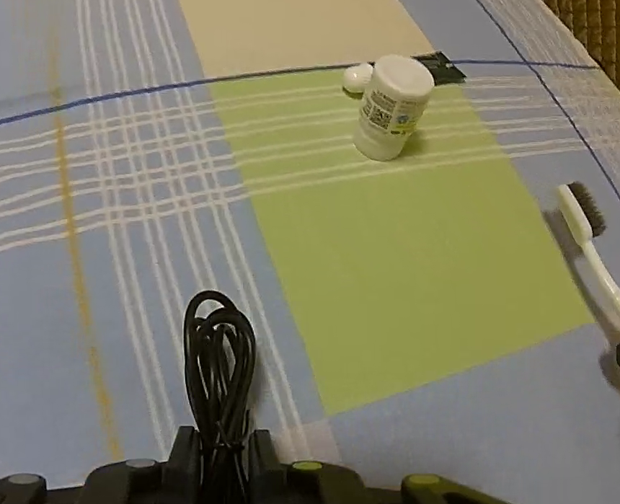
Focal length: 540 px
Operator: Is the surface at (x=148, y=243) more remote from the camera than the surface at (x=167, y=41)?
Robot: Nope
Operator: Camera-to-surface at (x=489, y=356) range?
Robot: 8.5 in
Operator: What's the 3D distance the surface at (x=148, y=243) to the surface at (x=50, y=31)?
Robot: 6.2 in
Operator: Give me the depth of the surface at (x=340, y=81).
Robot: 11.1 in
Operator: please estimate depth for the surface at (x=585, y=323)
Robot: 9.4 in
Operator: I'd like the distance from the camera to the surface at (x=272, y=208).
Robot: 9.0 in
